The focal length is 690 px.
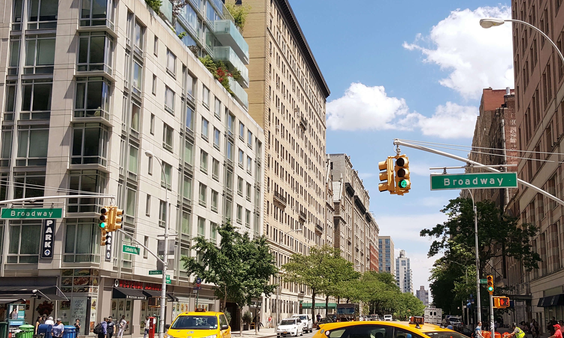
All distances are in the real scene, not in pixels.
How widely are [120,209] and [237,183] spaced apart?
97.2ft

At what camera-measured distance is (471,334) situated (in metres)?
50.6

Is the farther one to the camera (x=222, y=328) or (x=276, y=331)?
(x=276, y=331)

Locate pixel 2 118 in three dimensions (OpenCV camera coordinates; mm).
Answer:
(-18644, -3410, 47537)

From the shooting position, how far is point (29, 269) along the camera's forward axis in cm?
4527

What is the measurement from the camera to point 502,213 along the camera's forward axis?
60.8m

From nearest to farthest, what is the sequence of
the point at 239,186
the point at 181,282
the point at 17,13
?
the point at 17,13 → the point at 181,282 → the point at 239,186

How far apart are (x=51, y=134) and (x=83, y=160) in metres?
2.75

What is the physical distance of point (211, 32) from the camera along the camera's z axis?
7521 cm

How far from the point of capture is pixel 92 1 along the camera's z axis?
158 feet

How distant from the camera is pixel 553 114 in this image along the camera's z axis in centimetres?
4755

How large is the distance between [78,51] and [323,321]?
4270cm

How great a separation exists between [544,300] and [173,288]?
3023 cm

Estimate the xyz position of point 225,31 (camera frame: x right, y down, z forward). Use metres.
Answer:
(-6.08, -14.86, 75.03)

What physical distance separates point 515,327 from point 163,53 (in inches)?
1505

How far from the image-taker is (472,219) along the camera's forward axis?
2335 inches

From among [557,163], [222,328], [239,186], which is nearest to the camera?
[222,328]

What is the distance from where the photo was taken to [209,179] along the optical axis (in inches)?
2676

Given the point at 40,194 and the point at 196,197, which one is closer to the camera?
the point at 40,194

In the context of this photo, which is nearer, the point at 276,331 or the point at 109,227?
the point at 109,227

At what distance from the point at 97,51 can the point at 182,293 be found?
23.4m

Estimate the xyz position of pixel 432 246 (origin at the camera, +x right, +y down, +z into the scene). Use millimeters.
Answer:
(13884, 7170, 62456)

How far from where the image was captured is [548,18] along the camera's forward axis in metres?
50.2
